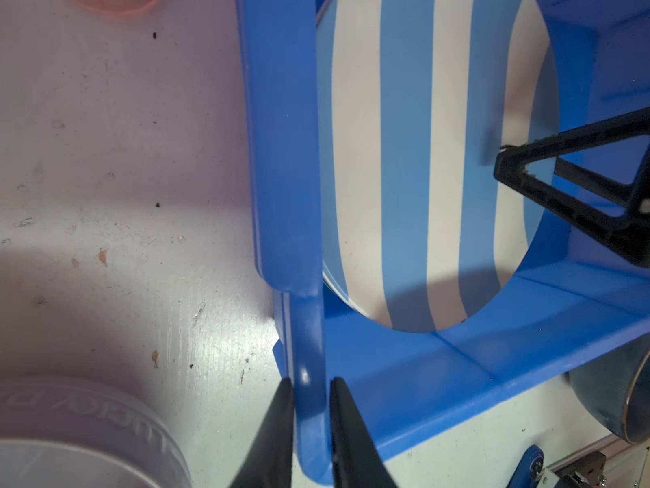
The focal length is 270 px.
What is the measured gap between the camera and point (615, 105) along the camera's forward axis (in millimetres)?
267

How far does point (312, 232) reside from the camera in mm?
82

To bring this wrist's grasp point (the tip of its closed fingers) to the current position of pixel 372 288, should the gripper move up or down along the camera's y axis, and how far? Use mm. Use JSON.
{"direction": "up", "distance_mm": 26}

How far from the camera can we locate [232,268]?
0.172 meters

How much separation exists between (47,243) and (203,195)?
7.8 cm

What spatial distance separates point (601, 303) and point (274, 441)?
0.268 meters

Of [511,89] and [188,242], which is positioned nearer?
[188,242]

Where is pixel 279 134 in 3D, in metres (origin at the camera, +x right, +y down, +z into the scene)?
(-0.012, -0.028, 0.073)

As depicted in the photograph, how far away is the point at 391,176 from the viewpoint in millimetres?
150

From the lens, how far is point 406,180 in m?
0.155

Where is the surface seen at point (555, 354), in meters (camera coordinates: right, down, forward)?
(0.131, 0.058, 0.163)

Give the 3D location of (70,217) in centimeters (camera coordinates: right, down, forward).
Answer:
(-13.0, -1.3, 13.3)

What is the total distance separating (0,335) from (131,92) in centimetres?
13.2

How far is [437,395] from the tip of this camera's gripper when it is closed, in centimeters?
7.4

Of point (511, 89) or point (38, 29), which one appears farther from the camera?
point (511, 89)

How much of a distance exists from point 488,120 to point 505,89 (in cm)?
2.2

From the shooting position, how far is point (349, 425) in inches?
2.84

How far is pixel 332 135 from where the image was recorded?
13.0 cm

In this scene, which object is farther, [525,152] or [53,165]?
[525,152]

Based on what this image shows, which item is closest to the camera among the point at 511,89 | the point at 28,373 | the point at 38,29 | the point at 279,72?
the point at 279,72

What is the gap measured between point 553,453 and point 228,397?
0.481 meters

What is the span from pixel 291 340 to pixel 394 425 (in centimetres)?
6.7

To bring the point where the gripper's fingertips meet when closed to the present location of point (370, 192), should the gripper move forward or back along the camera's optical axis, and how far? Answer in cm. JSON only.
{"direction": "forward", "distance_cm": 5.2}

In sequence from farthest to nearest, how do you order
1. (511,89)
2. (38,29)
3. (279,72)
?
(511,89)
(38,29)
(279,72)

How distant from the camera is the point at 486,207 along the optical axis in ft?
0.620

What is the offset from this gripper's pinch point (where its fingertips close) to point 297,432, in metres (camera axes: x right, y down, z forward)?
(-0.005, 0.013, 0.002)

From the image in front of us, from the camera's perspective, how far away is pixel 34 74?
11.8 centimetres
